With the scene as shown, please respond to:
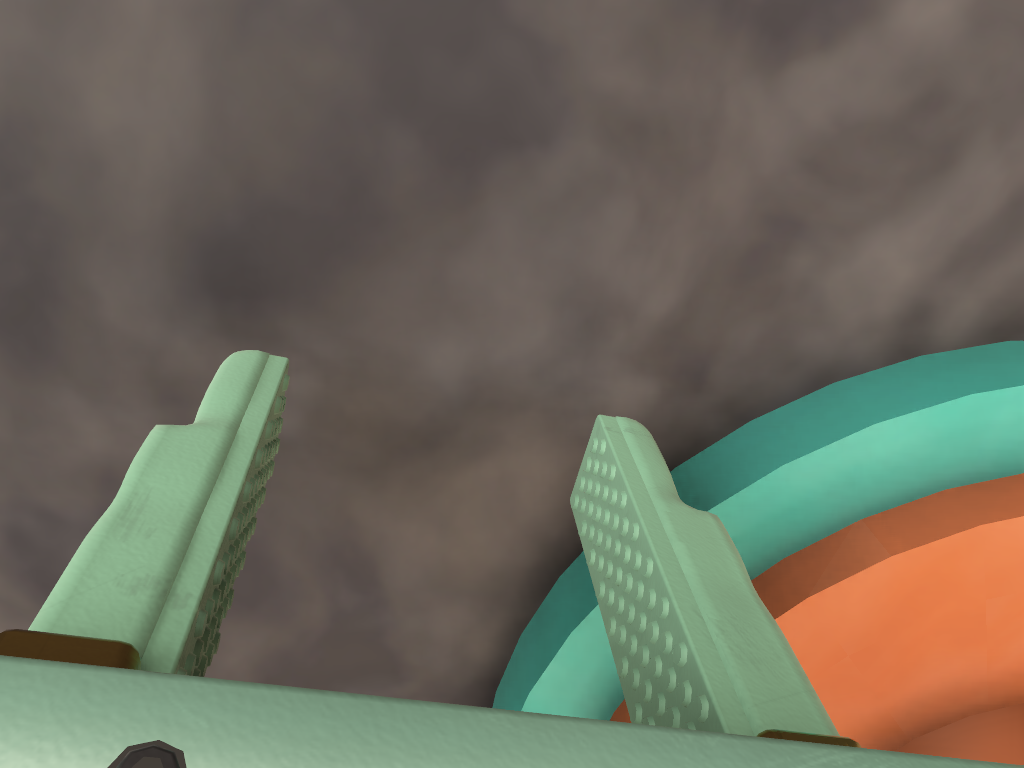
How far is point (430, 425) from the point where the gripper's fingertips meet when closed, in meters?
0.017

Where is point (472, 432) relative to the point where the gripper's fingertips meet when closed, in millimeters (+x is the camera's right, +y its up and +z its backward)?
(5, -1, -19)

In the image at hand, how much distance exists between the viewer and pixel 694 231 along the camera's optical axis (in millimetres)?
156

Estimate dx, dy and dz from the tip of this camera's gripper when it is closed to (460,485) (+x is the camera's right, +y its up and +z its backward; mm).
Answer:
(3, -13, -24)

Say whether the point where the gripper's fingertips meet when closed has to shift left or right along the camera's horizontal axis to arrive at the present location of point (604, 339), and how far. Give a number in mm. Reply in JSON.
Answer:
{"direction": "right", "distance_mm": 32}

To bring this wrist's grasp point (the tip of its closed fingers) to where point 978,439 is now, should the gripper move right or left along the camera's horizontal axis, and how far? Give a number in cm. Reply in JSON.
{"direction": "right", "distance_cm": 10.4}

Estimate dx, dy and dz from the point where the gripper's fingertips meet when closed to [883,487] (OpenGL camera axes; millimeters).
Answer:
(87, -12, -11)

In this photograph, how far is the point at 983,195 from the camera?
0.158m

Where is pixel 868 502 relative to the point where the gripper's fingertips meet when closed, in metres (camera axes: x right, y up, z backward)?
(0.085, -0.015, -0.012)

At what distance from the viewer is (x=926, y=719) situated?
0.572 feet

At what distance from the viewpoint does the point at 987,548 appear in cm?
15.6

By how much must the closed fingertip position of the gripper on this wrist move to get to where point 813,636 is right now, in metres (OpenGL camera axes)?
(0.073, -0.041, -0.010)

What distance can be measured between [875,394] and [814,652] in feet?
0.173

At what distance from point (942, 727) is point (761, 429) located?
7.6 centimetres

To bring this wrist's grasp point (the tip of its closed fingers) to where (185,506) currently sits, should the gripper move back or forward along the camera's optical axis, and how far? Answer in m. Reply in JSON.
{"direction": "back", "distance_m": 0.054}

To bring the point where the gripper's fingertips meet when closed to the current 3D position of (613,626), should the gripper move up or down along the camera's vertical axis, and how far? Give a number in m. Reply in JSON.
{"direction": "down", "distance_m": 0.028}

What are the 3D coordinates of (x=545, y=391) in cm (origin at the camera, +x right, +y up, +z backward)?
(0.7, -0.2, -16.8)

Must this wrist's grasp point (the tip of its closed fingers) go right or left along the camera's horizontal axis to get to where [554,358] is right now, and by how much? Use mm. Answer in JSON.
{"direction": "right", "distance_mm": 22}

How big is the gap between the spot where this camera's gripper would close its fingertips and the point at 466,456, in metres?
0.022

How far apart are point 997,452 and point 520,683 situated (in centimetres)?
11.1
